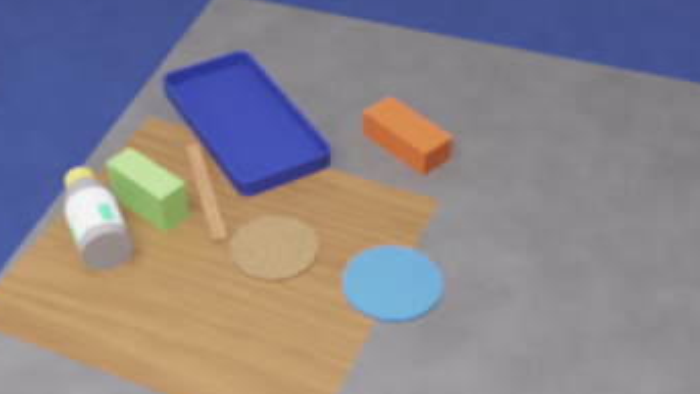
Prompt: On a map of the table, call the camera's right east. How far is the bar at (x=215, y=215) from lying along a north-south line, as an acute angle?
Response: 18°

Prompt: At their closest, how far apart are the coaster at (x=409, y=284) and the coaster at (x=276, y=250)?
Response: 0.03m

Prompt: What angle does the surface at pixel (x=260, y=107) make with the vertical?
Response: 90°

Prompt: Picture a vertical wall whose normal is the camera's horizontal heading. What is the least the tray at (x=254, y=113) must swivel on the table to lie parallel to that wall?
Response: 60°

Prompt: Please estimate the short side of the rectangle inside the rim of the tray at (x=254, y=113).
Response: 0.10m

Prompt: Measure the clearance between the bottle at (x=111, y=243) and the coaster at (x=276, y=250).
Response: 0.09m

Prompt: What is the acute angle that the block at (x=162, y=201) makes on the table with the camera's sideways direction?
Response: 41°

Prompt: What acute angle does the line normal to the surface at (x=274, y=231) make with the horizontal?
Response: 90°

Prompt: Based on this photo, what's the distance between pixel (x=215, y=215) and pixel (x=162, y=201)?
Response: 0.06m

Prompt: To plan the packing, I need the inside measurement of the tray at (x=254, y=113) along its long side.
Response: 0.21m

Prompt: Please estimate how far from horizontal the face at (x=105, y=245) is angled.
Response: 89°

